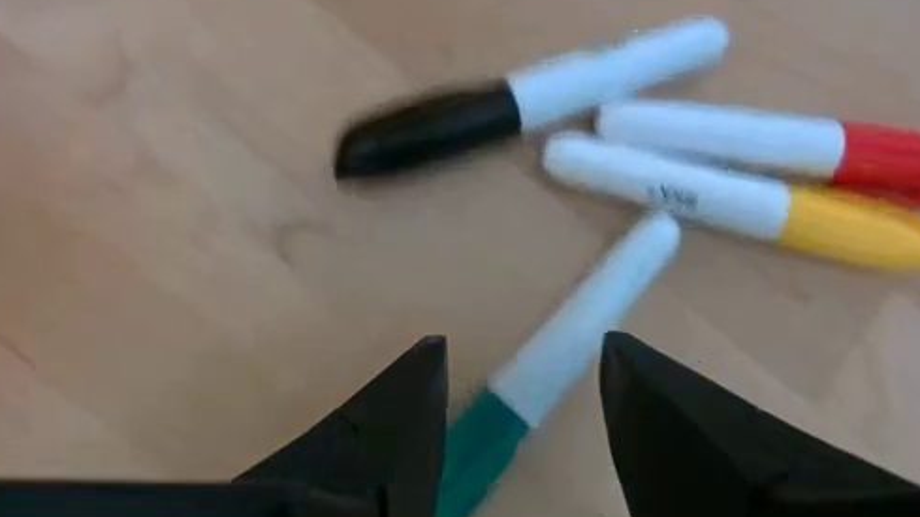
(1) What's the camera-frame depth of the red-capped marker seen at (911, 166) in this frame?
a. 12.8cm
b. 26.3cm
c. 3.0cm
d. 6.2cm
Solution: a. 12.8cm
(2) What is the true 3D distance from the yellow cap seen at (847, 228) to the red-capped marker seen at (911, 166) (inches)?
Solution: 0.8in
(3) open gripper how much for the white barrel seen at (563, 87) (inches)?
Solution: 0.4in
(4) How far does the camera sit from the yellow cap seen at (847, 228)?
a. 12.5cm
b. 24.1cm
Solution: a. 12.5cm
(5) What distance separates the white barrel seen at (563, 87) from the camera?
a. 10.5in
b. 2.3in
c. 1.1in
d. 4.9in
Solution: d. 4.9in
